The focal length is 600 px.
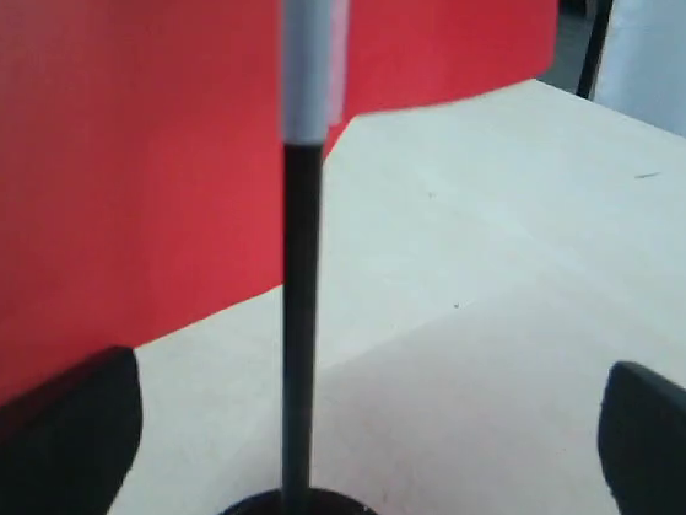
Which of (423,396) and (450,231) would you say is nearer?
(423,396)

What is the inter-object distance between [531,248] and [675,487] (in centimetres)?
22.1

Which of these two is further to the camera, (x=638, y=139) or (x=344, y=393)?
(x=638, y=139)

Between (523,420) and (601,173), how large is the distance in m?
0.210

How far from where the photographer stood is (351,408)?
0.209 metres

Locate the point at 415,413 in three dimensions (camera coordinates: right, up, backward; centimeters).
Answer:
(2.5, -5.3, -20.8)

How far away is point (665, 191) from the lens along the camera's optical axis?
34.7 centimetres

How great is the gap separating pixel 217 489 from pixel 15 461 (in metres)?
0.117

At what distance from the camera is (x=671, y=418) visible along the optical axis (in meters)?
0.088

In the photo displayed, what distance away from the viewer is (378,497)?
0.600 feet

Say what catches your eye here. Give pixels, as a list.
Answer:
- pole [300,345]
- red flag [128,160]

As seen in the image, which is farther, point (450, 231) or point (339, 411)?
point (450, 231)

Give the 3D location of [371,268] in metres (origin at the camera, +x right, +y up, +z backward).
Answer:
(0.013, -0.005, -0.276)

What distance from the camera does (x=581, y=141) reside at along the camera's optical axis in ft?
1.309

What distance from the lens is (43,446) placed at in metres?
0.079

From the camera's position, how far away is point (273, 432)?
201 mm

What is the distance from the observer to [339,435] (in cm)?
20.0

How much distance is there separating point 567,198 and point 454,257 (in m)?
0.094
